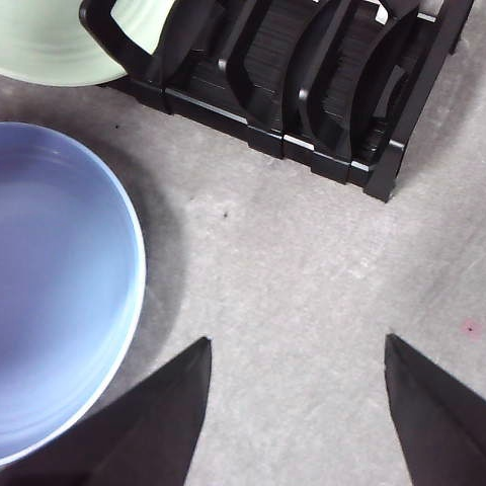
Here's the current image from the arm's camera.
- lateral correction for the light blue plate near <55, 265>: Left.
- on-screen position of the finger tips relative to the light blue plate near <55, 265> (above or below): Below.
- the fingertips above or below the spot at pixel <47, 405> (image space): Above.
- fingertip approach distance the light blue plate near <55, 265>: 16 cm.
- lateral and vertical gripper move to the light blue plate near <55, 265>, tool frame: 15 cm to the left, then 5 cm down.
